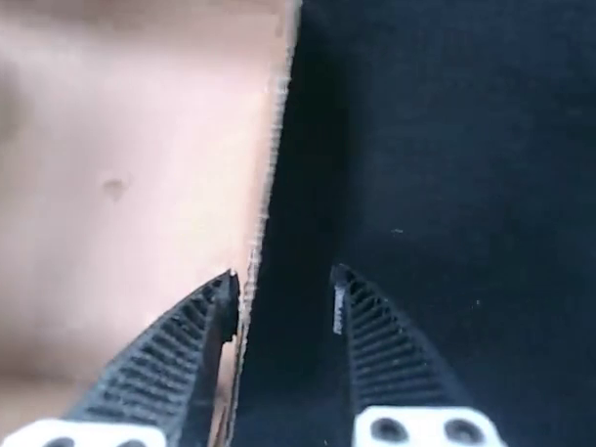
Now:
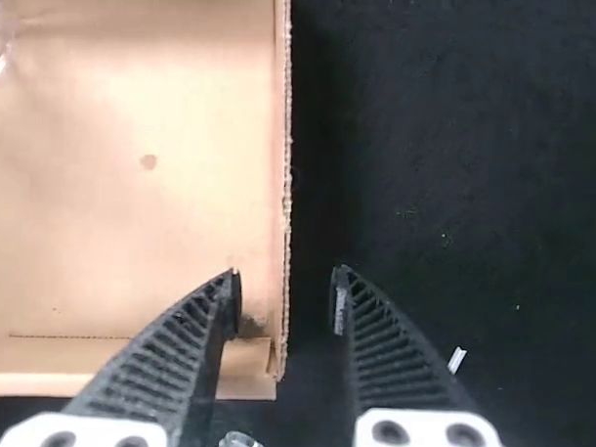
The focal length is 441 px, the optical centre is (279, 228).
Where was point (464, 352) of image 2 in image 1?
hidden
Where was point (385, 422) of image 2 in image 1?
on the gripper
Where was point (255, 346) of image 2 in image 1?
hidden
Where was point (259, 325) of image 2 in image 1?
hidden
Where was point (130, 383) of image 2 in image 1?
on the gripper
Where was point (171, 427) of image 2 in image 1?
on the gripper
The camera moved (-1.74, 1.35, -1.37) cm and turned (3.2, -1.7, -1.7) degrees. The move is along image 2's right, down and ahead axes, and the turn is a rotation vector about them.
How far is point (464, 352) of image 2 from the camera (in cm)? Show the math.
Match in image 1: hidden, so can't triangulate
Estimated depth ~ 17.0 cm
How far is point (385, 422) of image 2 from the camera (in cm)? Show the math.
Match in image 1: it moves with the camera, so can't triangulate
Estimated depth ~ 7.8 cm
